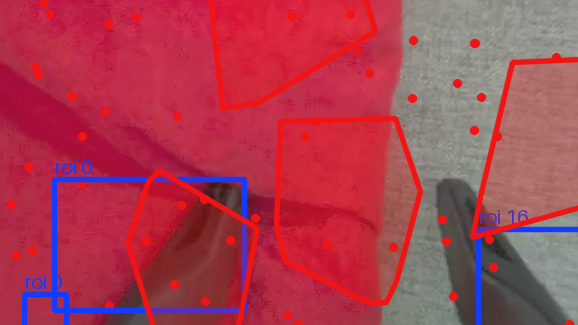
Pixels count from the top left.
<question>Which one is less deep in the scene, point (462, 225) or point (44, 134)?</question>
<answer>point (462, 225)</answer>
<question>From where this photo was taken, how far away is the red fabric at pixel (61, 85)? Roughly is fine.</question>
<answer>11 centimeters</answer>
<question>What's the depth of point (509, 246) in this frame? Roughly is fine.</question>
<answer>8 centimeters</answer>
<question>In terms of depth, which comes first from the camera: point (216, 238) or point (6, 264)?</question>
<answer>point (216, 238)</answer>
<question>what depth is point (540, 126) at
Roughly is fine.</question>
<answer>11 centimeters</answer>
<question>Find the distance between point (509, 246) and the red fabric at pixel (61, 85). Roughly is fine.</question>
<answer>10 centimeters</answer>
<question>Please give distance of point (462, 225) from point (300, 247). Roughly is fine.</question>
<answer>4 centimeters</answer>
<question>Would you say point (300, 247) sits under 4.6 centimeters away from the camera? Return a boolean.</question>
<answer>false</answer>
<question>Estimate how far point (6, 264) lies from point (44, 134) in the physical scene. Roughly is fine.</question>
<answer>3 centimeters</answer>
